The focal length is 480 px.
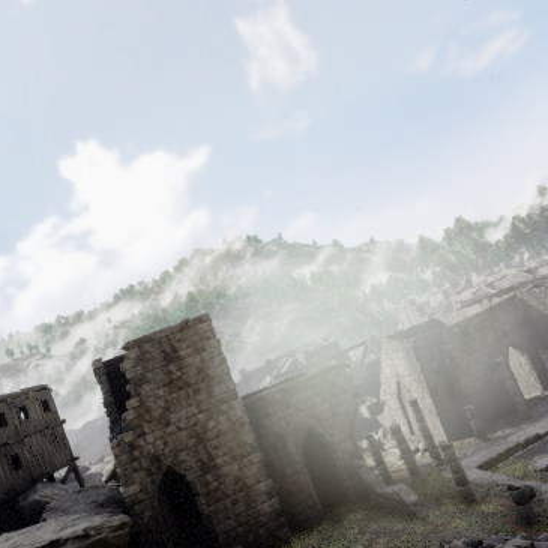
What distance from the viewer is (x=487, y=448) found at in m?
28.2

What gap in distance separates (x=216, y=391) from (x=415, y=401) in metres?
13.4

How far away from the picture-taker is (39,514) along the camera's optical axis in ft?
86.2

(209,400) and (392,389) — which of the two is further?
(392,389)

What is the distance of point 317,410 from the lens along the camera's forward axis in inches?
947

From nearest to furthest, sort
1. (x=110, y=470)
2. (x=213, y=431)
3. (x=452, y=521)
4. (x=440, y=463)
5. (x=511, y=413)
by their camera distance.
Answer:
(x=452, y=521)
(x=213, y=431)
(x=440, y=463)
(x=511, y=413)
(x=110, y=470)

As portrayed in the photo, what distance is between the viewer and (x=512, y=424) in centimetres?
3195

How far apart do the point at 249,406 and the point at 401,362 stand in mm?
15920

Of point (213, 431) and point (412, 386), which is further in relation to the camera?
point (412, 386)

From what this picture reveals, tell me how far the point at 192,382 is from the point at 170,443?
110 inches

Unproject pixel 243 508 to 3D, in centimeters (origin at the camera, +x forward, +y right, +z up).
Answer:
(2107, -140, -1026)

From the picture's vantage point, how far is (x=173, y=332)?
72.4 feet

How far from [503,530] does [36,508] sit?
76.8ft

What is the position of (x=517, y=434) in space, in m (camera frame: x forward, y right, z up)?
(28.71, 13.64, -9.20)

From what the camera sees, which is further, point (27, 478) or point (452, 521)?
point (27, 478)

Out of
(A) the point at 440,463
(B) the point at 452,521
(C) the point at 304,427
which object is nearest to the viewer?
(B) the point at 452,521

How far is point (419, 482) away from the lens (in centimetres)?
2347

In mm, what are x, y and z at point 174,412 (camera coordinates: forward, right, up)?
(21264, -4500, -6240)

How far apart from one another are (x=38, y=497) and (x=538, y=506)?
24778mm

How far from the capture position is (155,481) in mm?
20401

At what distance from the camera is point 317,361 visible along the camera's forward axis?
66710 mm

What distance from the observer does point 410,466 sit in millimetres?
24762

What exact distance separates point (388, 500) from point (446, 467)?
27.2 ft
